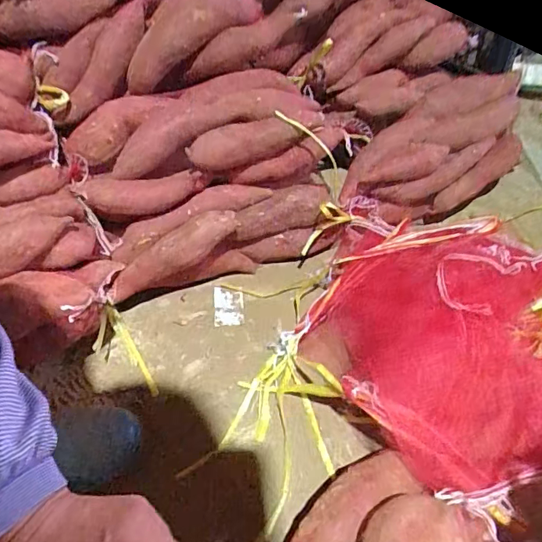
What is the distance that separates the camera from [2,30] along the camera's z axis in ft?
1.984

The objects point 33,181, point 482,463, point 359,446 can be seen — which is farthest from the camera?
point 33,181

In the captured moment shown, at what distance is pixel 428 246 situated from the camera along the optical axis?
0.558 m

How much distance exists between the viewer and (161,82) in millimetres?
597

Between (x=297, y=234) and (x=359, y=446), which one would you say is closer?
(x=359, y=446)

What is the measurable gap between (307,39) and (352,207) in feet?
0.930

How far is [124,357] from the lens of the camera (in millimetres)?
575

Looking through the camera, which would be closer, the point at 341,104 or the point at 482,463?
the point at 482,463

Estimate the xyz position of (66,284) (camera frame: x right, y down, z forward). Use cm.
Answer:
(-22.8, 1.5, 52.1)

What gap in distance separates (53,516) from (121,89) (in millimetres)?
519

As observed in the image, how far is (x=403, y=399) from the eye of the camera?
1.446 feet

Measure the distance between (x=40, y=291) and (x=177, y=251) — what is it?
0.153 m

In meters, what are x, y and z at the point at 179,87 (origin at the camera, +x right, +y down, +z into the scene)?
(-0.119, -0.239, 0.608)

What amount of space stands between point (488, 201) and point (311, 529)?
23.74 inches

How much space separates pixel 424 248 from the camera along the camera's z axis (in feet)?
1.828

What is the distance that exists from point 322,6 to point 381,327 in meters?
0.514

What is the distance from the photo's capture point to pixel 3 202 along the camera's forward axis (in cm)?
55.5

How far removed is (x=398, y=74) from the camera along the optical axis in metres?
0.781

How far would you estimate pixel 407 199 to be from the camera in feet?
2.190

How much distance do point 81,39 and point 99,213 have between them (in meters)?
0.208

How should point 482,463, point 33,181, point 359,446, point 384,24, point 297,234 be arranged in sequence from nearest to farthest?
point 482,463 → point 359,446 → point 33,181 → point 297,234 → point 384,24

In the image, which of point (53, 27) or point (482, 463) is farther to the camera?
point (53, 27)

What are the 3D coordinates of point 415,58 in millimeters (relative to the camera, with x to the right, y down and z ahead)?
(239, -352, 773)
